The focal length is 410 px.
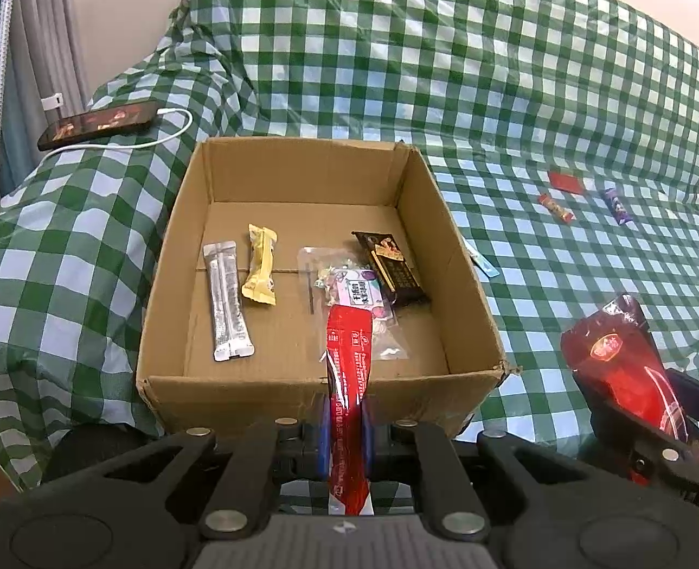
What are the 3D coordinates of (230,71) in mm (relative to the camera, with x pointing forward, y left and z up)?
(636, 213, 386)

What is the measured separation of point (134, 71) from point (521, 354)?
28.86 inches

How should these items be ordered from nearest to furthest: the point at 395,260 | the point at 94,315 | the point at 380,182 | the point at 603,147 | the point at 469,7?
the point at 94,315
the point at 395,260
the point at 380,182
the point at 469,7
the point at 603,147

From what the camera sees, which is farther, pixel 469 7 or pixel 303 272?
pixel 469 7

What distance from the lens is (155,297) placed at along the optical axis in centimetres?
29.5

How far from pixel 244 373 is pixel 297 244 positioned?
0.187 metres

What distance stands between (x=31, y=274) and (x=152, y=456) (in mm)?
283

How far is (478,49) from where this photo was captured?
2.135 feet

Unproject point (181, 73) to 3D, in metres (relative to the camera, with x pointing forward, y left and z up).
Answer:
(0.549, 0.269, 0.346)

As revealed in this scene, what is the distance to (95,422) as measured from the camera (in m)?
0.277

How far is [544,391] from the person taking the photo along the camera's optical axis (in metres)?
0.415

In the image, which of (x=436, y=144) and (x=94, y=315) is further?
(x=436, y=144)

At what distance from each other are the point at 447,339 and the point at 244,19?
0.648m

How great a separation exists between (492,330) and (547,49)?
0.681 m

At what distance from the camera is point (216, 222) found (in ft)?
1.648

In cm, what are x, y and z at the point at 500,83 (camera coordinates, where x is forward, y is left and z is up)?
(68.9, -29.7, 39.9)

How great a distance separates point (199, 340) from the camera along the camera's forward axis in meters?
0.383

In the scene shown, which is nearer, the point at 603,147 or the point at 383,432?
the point at 383,432

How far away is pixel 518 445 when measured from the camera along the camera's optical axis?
0.086m

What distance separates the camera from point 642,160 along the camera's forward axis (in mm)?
765

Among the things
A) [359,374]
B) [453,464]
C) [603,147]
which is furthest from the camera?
[603,147]

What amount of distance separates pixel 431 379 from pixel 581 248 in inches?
19.39

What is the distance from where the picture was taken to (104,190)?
34.1cm
